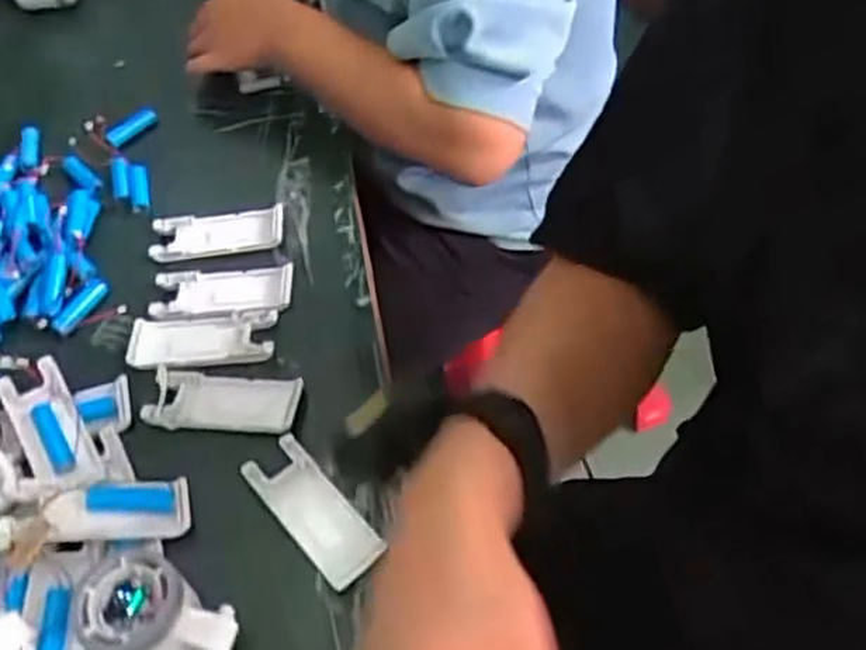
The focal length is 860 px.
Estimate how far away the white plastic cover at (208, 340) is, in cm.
61.2
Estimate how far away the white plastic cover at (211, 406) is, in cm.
57.6
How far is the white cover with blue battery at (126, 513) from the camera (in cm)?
51.6
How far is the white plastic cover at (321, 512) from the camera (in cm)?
52.1
